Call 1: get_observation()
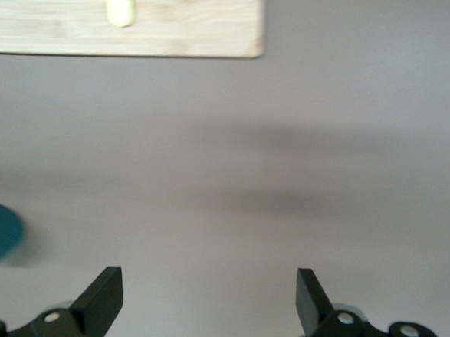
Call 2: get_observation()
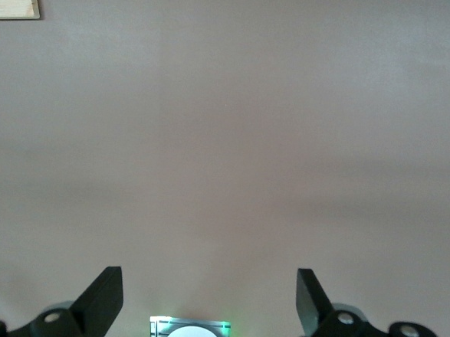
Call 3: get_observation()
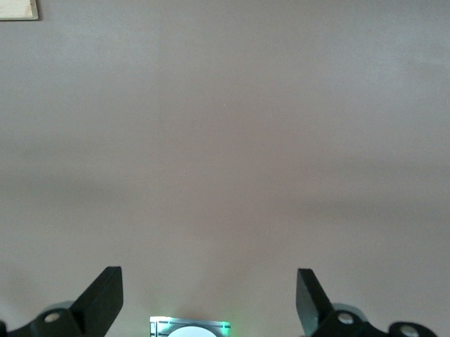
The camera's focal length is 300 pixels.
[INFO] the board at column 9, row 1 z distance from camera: 54 cm.
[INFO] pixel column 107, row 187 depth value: 64 cm.
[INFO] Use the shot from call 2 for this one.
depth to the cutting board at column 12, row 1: 54 cm.
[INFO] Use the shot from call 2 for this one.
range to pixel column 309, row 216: 64 cm.
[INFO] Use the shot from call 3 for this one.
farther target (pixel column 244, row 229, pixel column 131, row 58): Pixel column 244, row 229.
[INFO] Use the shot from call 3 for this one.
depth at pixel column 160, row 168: 62 cm.
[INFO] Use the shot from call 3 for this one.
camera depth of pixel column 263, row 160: 61 cm.
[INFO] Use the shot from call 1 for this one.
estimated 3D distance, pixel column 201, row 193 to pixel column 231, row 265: 13 cm.
